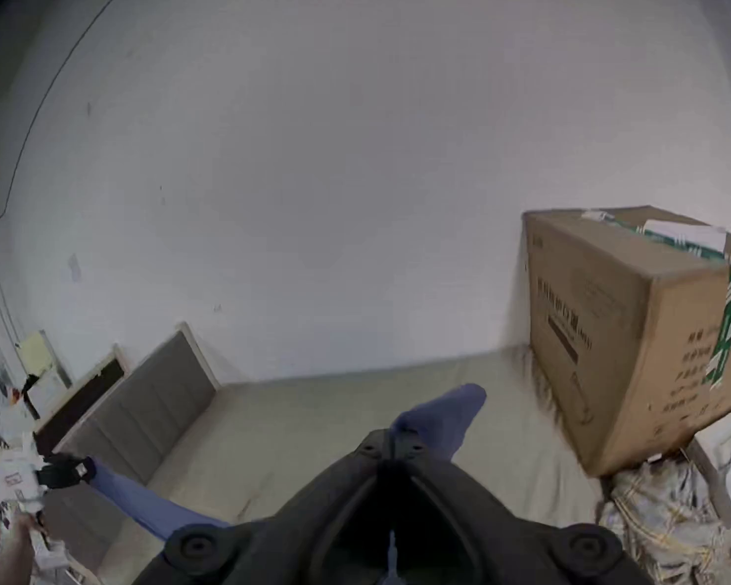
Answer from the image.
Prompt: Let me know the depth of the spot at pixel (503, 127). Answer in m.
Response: 0.731

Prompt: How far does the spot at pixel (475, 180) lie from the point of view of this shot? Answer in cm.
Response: 81.9

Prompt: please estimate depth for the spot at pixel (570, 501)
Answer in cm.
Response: 38.7

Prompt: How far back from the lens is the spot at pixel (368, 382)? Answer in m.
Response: 1.049

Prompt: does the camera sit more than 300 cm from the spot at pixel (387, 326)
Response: Nope

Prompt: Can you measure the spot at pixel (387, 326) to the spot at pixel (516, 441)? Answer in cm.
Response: 61.0

